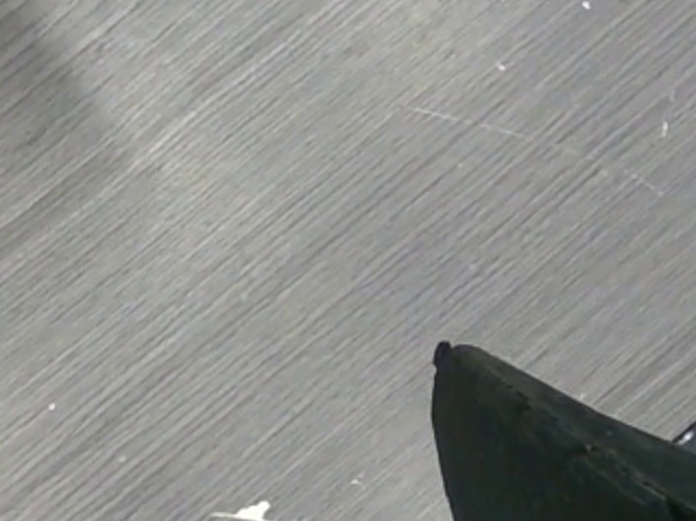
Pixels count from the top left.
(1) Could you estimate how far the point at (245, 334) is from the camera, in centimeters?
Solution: It's about 29.7 centimeters away.
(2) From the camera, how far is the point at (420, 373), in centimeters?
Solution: About 33.1 centimeters from the camera.
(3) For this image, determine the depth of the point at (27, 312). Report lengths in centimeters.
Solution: I'd estimate 26.3 centimeters.
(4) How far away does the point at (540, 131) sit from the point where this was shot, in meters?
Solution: Close to 0.322 meters.
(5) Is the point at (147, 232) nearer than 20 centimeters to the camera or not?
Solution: No
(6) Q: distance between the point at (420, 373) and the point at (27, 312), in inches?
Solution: roughly 5.4 inches
